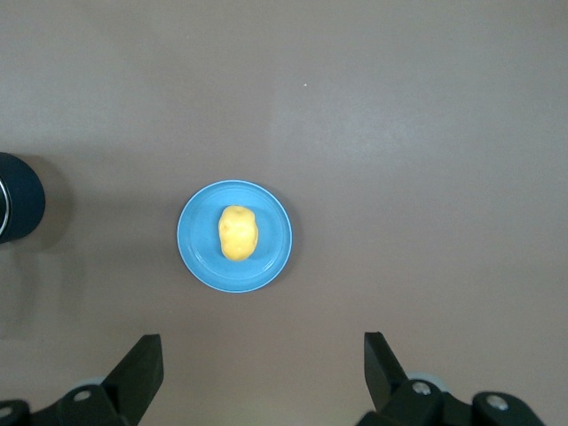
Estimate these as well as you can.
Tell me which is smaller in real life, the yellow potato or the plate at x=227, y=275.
The yellow potato
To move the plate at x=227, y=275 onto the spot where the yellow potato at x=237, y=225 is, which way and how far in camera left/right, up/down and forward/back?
Right: 26 mm; up: 91 mm; back: 61 mm
